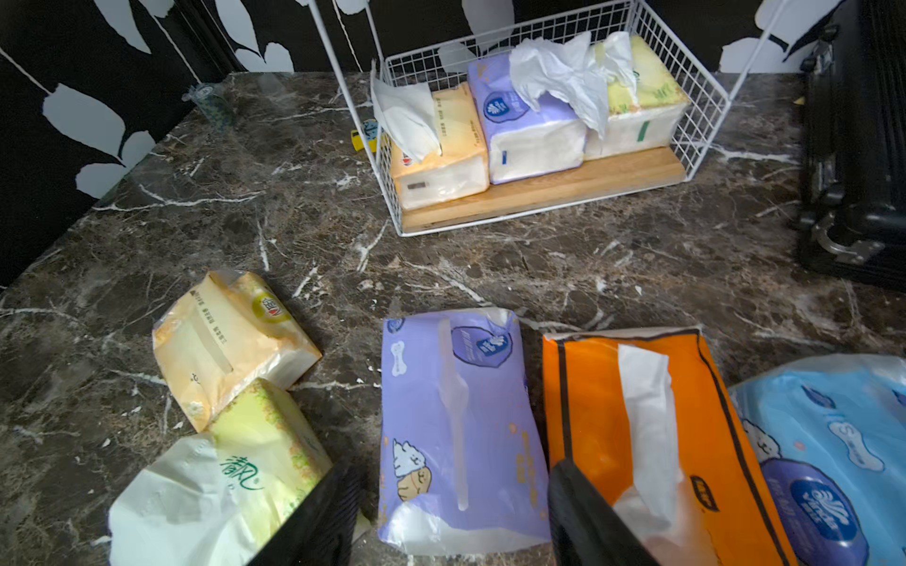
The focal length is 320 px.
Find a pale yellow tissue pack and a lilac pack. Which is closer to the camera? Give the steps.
Pale yellow tissue pack: at (228, 335), depth ≈ 24.9 cm
Lilac pack: at (464, 468), depth ≈ 17.5 cm
Depths: 17.5 < 24.9
Closer: lilac pack
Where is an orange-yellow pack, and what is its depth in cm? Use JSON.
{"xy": [725, 529], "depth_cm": 13.1}
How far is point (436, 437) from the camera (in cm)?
18.4
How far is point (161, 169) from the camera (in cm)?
49.7
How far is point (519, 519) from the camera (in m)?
0.16
